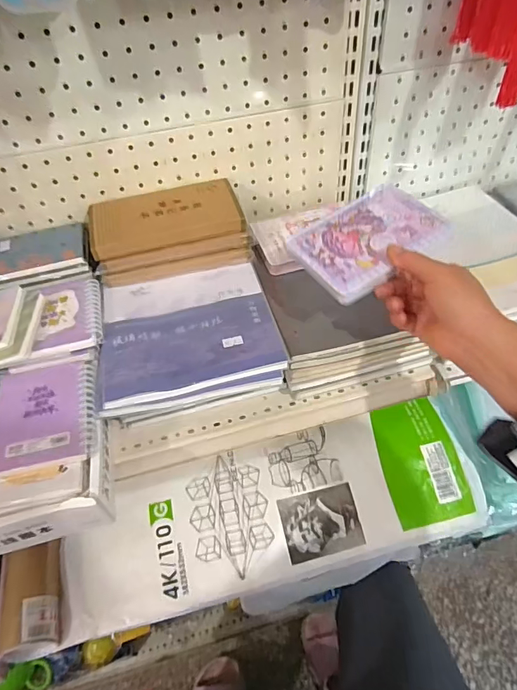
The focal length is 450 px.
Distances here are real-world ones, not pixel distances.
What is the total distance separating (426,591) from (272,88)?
1105 millimetres

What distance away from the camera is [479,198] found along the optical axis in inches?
26.48

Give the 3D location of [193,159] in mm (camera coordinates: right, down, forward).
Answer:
(-83, -236, 570)

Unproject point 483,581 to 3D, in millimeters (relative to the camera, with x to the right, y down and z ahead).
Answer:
(534, 559, 1061)

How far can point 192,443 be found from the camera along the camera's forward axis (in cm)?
49.7

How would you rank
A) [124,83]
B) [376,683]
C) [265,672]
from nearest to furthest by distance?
1. [124,83]
2. [376,683]
3. [265,672]

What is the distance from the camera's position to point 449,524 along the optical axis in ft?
2.023

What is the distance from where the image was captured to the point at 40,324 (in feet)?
1.582

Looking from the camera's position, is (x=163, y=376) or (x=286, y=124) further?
(x=286, y=124)

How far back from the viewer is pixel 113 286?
1.797ft

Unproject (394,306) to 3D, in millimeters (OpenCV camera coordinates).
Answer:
(130, -37, 427)

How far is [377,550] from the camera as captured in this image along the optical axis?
60.0 cm

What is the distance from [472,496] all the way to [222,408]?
392 millimetres

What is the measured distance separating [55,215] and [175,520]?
0.435 meters

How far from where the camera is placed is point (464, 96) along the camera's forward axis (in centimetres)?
60.2

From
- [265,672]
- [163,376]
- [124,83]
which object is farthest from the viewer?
[265,672]

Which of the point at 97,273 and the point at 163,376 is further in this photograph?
the point at 97,273

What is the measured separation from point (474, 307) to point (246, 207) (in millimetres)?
369

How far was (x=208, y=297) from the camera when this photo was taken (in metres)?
0.527

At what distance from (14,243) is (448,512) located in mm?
685

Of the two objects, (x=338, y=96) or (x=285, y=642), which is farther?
(x=285, y=642)

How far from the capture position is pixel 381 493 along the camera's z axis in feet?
2.101

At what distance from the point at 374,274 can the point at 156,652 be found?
0.881 metres
